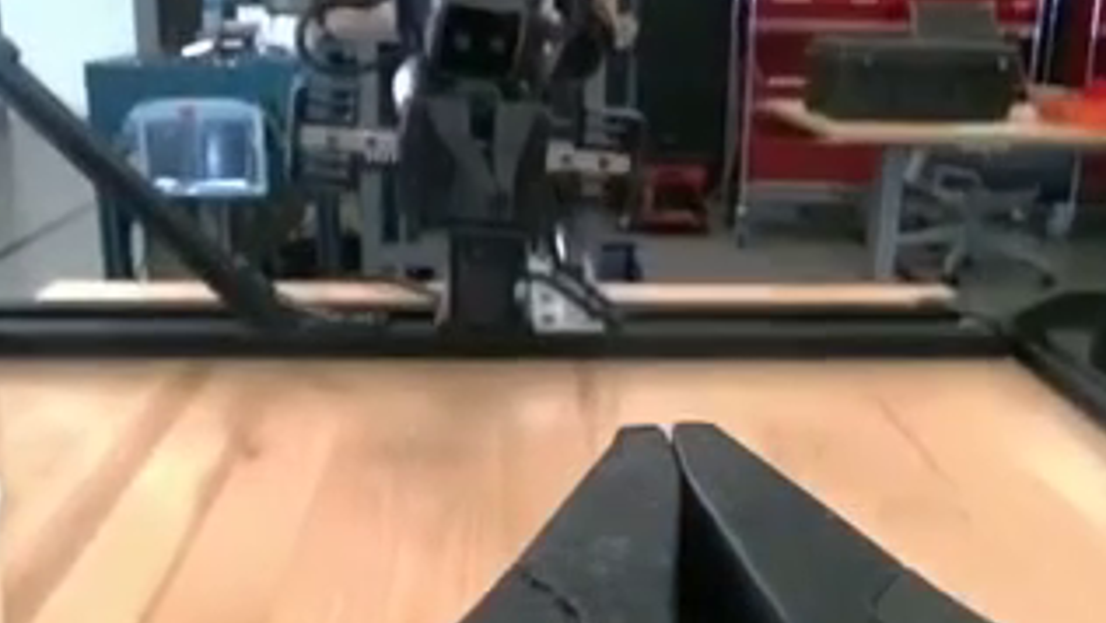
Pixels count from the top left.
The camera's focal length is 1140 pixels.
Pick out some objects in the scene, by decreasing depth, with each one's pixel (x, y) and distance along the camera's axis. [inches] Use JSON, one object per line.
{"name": "red storage bin", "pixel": [778, 155], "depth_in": 145.1}
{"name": "red storage bin", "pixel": [778, 57], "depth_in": 142.5}
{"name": "black case", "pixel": [957, 64], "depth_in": 110.7}
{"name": "wooden desk", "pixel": [173, 295], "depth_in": 32.8}

